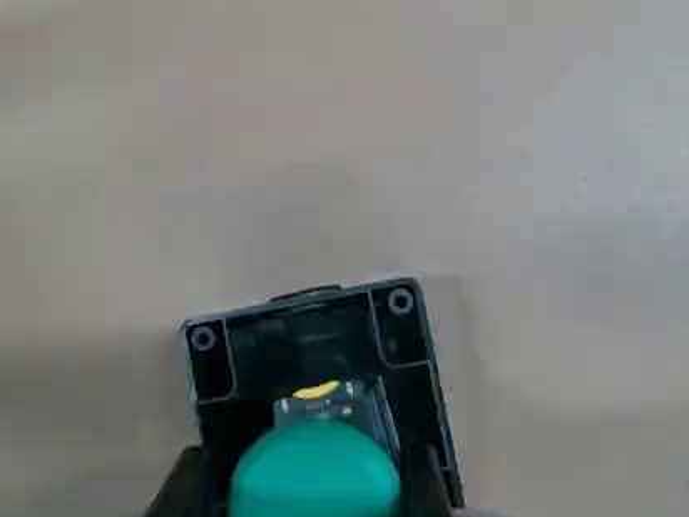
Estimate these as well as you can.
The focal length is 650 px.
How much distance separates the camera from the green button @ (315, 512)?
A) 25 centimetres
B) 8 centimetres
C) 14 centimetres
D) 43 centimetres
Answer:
C) 14 centimetres
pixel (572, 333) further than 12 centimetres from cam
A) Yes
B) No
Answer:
A) Yes
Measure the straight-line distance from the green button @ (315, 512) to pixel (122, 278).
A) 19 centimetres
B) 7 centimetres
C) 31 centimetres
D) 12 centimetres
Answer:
D) 12 centimetres
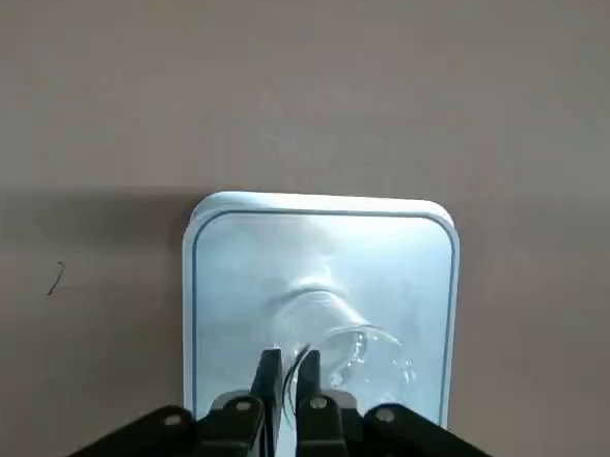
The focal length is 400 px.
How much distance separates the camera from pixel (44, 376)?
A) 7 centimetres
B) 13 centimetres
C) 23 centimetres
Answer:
C) 23 centimetres
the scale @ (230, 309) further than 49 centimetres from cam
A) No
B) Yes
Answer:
A) No
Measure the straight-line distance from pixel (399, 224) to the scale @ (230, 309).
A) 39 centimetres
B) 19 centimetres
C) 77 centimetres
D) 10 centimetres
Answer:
D) 10 centimetres
